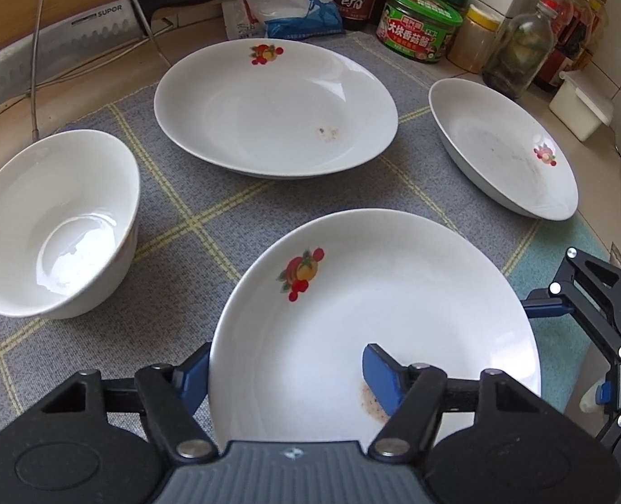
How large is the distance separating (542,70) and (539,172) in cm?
34.1

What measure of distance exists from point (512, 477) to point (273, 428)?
0.372 feet

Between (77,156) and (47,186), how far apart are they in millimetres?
29

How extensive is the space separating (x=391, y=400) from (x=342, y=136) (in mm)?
203

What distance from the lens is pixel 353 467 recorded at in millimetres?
54

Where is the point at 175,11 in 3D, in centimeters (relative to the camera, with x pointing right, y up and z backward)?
(-12.7, 23.7, -24.8)

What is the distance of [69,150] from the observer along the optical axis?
15.5cm

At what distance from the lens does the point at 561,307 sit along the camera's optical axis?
0.163 meters

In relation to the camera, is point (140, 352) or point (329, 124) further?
point (329, 124)

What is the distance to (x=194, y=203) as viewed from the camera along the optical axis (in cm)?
20.9

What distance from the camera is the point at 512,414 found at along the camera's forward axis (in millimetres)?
63

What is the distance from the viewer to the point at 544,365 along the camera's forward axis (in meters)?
0.199

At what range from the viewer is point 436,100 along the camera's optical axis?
0.281m

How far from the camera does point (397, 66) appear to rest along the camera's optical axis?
35.4 cm

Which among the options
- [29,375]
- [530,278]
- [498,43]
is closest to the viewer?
[29,375]

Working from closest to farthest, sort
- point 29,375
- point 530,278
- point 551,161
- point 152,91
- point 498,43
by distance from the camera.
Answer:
point 29,375 → point 530,278 → point 152,91 → point 551,161 → point 498,43

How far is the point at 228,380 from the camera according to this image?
0.427ft

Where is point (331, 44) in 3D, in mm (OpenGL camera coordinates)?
(28, 248, -349)

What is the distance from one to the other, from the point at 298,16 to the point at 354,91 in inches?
5.48

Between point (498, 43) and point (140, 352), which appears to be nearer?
point (140, 352)

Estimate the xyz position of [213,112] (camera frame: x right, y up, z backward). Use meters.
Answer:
(-0.076, 0.112, -0.245)

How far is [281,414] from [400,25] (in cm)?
43.4
